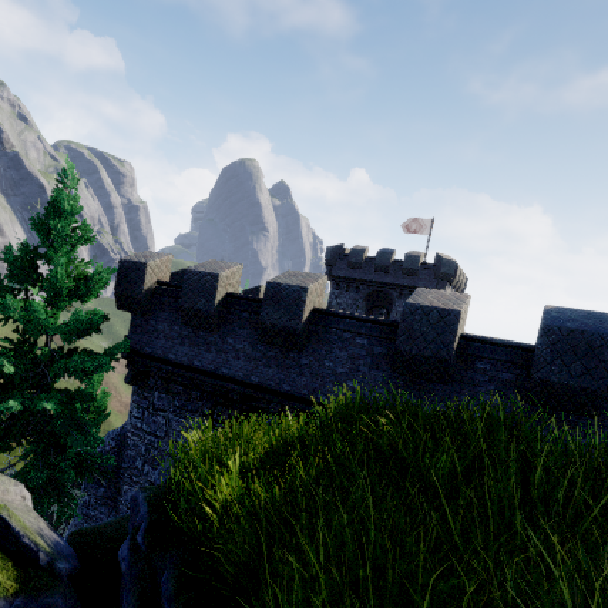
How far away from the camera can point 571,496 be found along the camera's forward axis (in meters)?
3.70

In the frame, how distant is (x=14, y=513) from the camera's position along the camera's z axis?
5062mm

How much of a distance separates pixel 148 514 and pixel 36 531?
1.56 meters

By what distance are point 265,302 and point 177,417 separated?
5.60 m

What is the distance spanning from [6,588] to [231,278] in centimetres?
1089

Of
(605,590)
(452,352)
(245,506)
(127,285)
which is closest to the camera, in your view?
(605,590)

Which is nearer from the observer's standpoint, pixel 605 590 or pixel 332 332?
pixel 605 590

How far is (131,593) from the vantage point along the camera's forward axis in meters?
3.78

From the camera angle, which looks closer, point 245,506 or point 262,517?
point 262,517

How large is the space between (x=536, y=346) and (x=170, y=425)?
11451 millimetres

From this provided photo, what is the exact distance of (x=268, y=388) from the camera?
1330 centimetres

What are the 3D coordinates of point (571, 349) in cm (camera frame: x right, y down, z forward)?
(559, 100, 996)

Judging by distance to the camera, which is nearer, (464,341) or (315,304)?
(464,341)

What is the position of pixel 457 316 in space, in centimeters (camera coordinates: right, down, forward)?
(356, 34, 1095)

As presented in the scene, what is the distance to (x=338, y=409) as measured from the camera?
19.2 ft

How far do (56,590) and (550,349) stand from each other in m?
9.93

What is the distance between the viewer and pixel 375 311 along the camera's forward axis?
50896mm

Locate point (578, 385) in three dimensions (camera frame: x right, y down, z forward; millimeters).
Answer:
(5703, 1734, 9830)

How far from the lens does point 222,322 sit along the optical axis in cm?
1426

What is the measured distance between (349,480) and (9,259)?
13.4m

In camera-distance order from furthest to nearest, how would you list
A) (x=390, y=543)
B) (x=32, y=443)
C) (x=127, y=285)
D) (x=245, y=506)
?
(x=127, y=285) → (x=32, y=443) → (x=245, y=506) → (x=390, y=543)

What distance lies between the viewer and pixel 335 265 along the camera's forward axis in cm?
4415

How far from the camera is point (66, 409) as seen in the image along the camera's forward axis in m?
13.4
